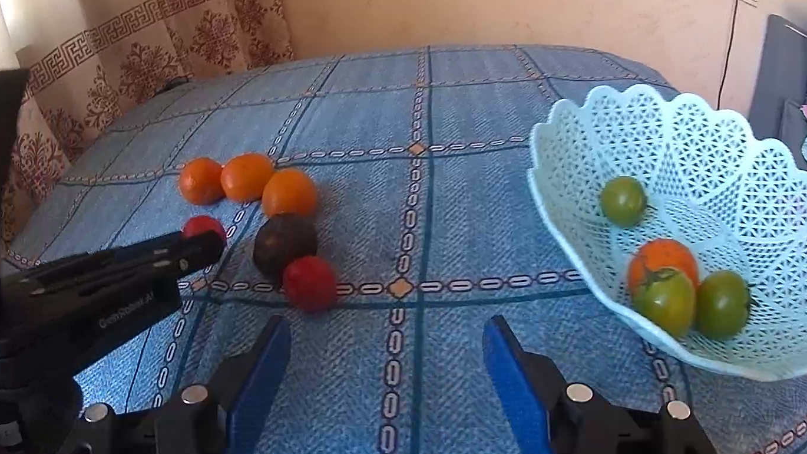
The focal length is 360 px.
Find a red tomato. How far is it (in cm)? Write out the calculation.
Location: (307, 276)
Edges: (300, 257), (318, 311)
Span in pixels = √((318 - 300)² + (311 - 257)²) = 57 px
Actual span ≈ 2.8 cm
Distance = focal length × actual span / span in pixels = 360 × 2.8 / 57 = 17.7 cm
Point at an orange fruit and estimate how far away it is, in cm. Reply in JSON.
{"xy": [245, 175], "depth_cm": 24.5}
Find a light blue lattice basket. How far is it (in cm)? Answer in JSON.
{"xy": [687, 175], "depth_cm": 18.6}
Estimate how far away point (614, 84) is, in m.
0.30
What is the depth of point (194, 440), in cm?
5.7
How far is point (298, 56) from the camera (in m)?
1.06
